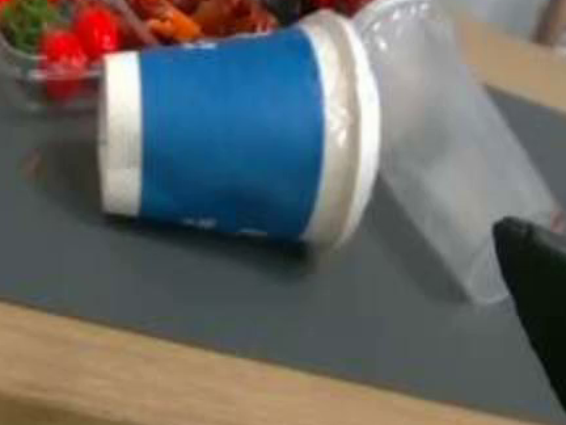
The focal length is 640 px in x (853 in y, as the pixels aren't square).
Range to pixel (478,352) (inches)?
12.3 inches
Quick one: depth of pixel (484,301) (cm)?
34.6 centimetres
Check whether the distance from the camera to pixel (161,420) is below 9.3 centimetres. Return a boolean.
false
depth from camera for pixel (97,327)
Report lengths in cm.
22.1 centimetres
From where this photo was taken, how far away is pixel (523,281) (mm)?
115 millimetres
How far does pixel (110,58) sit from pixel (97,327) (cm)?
8.6 centimetres
